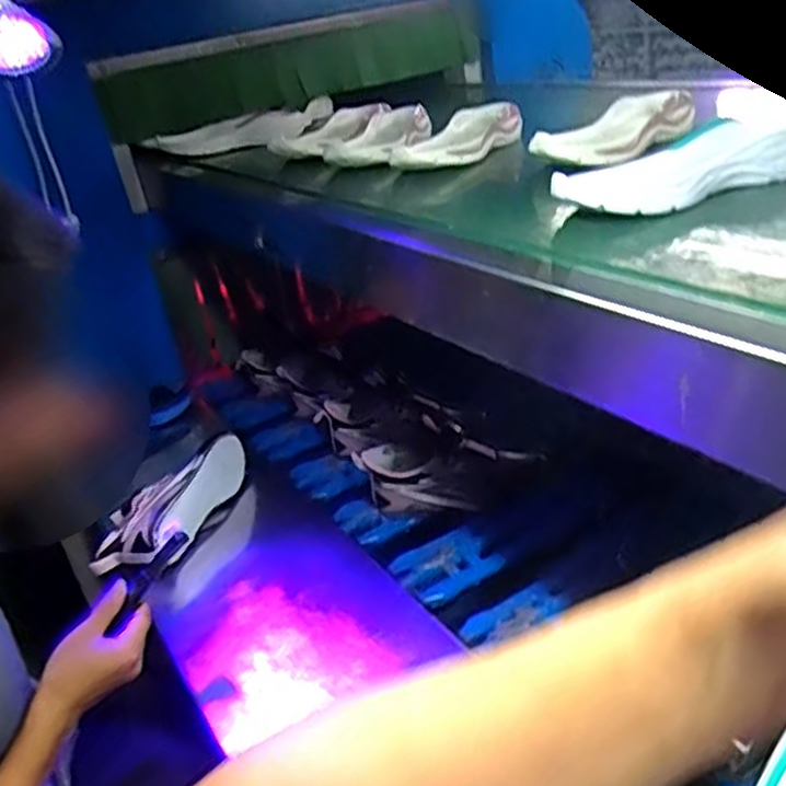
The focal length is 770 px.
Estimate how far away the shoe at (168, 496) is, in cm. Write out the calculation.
Edges: (95, 576), (244, 449)
Physical span across the view ≈ 25.2 cm
Apparent span = √((244 − 95)² + (576 − 449)²) = 196 px
Depth = focal length × physical span ÷ apparent span = 770 × 25.2 ÷ 196 = 99.0 cm
